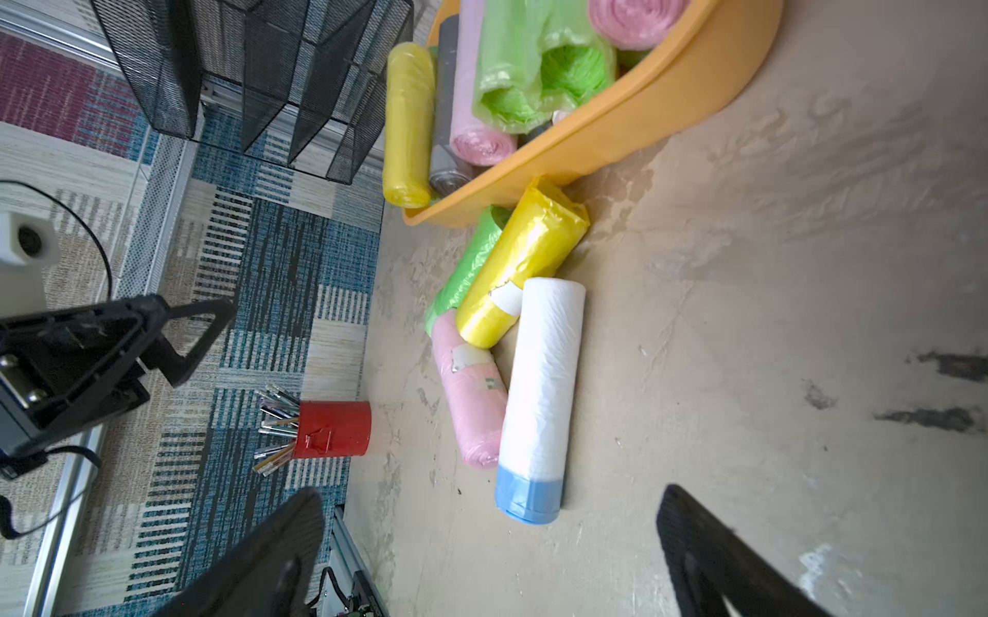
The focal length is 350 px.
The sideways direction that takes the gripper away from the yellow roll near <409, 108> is right.
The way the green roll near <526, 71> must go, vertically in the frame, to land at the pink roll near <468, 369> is down.
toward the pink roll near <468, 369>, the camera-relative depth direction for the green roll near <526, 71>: farther
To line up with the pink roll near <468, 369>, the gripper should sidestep left.
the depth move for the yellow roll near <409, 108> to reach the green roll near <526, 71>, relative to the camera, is closer
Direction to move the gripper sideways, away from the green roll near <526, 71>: left.
